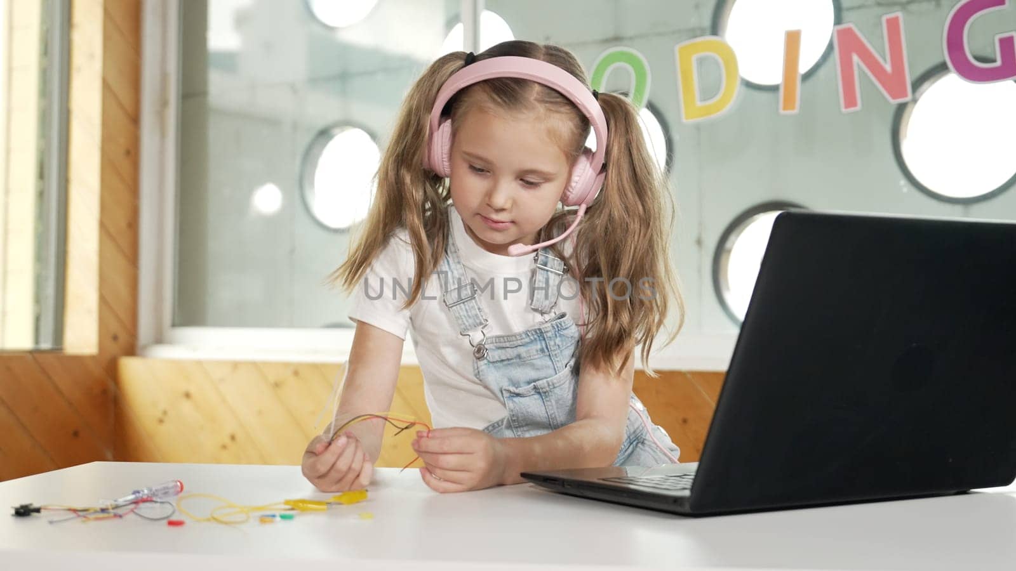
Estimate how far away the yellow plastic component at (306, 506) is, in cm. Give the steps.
Edge pixels: (285, 504), (327, 505)
Real size ≈ 3.0 cm
Size in the image = √((327 − 285)² + (505 − 504)²) = 42 px
Focal length ≈ 940 px
Distance = focal length × real size ÷ size in the image = 940 × 3.0 ÷ 42 = 67.1 cm
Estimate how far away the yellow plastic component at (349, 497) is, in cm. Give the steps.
Edge pixels: (330, 500), (368, 495)
Real size ≈ 2.8 cm
Size in the image = √((368 − 330)² + (500 − 495)²) = 38 px
Distance = focal length × real size ÷ size in the image = 940 × 2.8 ÷ 38 = 69.3 cm
